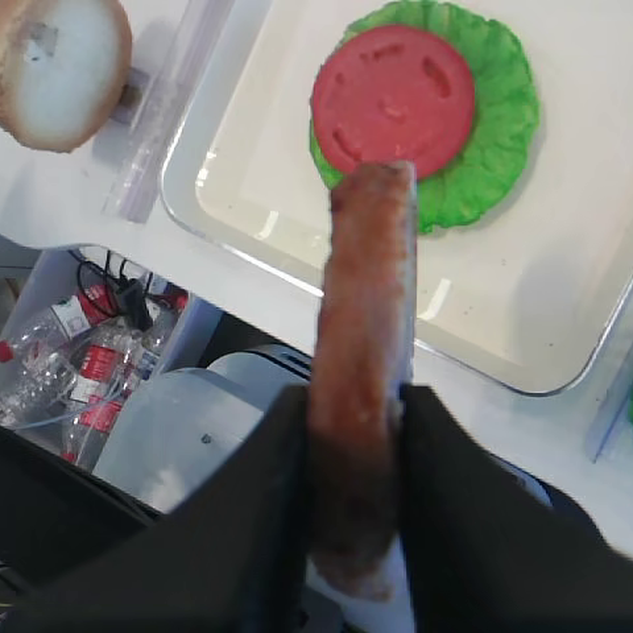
<question>Give your best guess for how wide the dark brown meat patty at pixel (365, 264) is. Give it in inches. Format: JSON</question>
<answer>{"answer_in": 0.6}</answer>
<question>Estimate the distance between the camera and the lettuce leaf at pixel (492, 145). Give it in inches. Format: JSON</question>
<answer>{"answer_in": 12.8}</answer>
<question>What's the depth of the red tomato slice at pixel (393, 99) in this frame? Give it in inches. Format: JSON</question>
<answer>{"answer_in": 13.0}</answer>
